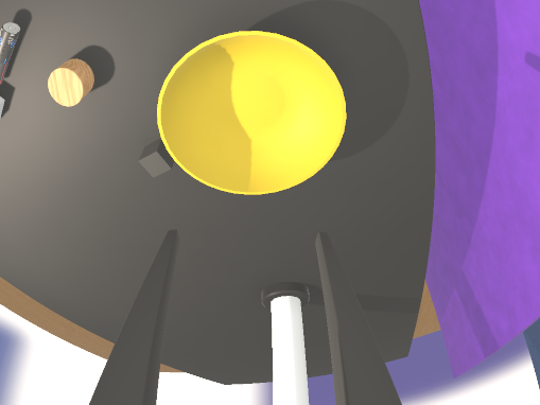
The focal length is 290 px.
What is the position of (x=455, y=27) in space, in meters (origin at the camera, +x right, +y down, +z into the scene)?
(0.349, -0.320, 0.394)

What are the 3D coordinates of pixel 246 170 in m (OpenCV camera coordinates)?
(-0.023, -0.032, 0.286)

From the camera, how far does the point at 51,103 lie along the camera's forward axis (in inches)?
9.20

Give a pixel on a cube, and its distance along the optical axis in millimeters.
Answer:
(156,158), 268 millimeters

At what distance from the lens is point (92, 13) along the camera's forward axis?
179 millimetres

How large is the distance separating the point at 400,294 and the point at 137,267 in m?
0.542

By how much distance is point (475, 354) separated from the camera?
2.310ft

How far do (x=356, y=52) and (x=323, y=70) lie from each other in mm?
53

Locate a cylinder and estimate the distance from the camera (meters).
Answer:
(70, 82), 0.200 meters

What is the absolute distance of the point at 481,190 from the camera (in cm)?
54.2

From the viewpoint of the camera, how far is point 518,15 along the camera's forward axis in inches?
8.88

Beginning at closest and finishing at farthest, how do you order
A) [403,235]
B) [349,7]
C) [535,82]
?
1. [349,7]
2. [535,82]
3. [403,235]

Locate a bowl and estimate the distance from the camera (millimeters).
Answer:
[251,112], 263 millimeters

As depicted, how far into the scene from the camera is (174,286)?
508 mm

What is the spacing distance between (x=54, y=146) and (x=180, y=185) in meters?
0.165

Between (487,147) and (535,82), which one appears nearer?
(535,82)

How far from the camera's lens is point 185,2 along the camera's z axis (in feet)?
0.615

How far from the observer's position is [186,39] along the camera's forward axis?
211 millimetres

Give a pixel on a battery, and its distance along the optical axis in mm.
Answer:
(2, 53), 166 mm

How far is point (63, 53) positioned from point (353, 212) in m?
0.384

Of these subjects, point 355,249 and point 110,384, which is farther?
point 355,249
